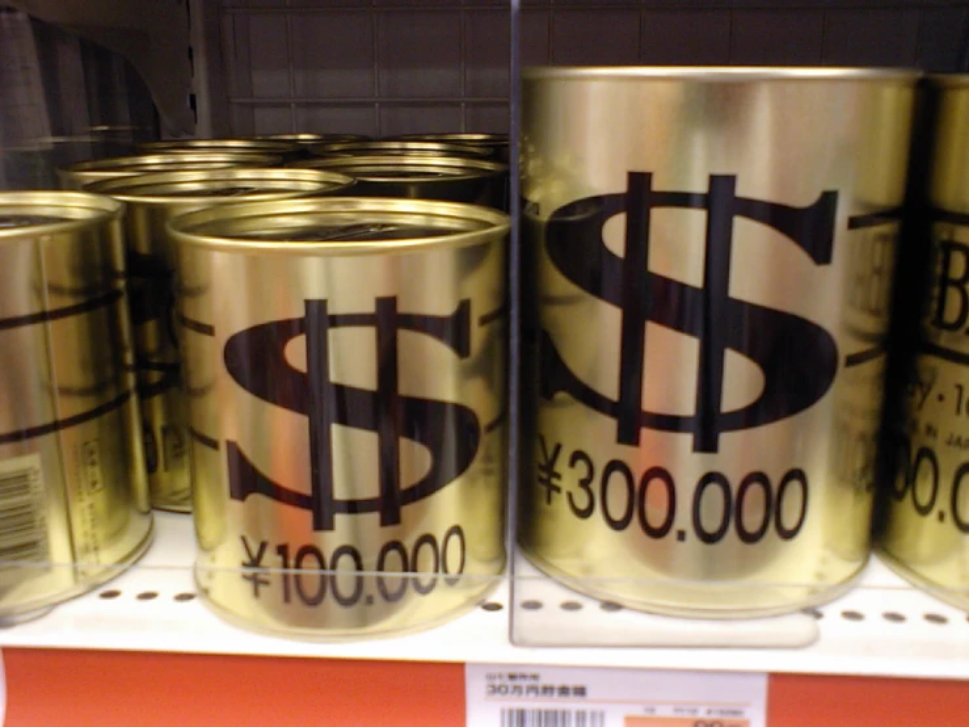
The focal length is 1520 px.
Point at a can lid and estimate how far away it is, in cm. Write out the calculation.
Pixel: (715, 74)
Edges: (522, 74), (919, 74)
Size in pixels = 919 − 522 = 397 px
True size ≈ 10.0 cm
Distance = focal length × true size / size in pixels = 1520 × 10.0 / 397 = 38.3 cm
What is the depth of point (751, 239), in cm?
38.9
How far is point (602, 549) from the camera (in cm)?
42.5
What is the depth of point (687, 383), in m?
0.40
